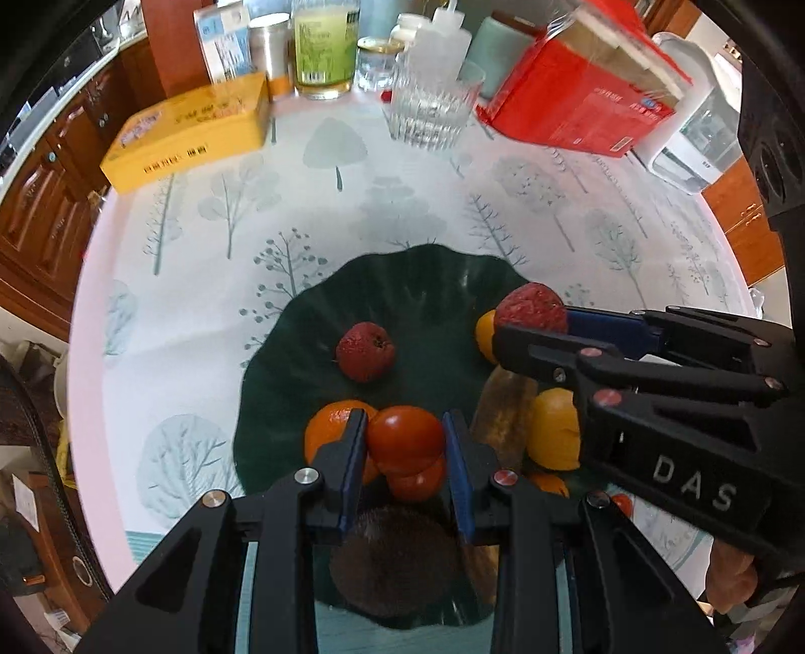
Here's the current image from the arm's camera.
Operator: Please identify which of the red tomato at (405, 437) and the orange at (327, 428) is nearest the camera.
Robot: the red tomato
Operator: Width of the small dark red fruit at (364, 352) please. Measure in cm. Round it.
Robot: 3 cm
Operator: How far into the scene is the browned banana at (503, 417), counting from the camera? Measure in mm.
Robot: 146 mm
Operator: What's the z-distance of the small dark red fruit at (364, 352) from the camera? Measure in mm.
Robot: 162 mm
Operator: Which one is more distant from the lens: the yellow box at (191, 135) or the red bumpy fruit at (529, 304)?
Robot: the yellow box
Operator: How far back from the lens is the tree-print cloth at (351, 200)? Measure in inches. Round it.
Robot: 9 in
